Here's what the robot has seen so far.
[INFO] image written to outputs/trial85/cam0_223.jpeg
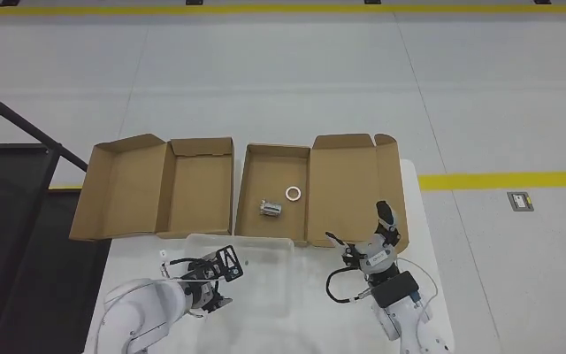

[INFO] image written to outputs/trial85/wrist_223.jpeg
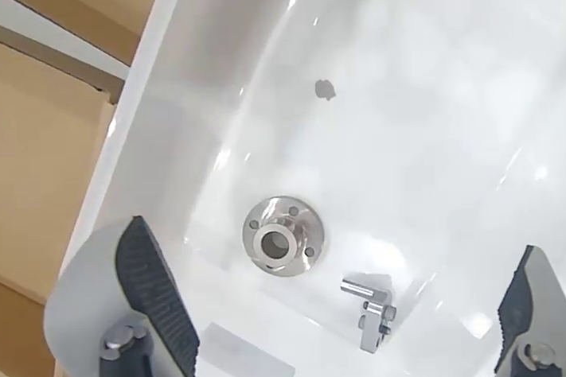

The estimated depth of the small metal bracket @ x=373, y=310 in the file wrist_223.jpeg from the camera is 25 centimetres.
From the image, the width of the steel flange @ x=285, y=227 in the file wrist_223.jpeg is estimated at 6 centimetres.
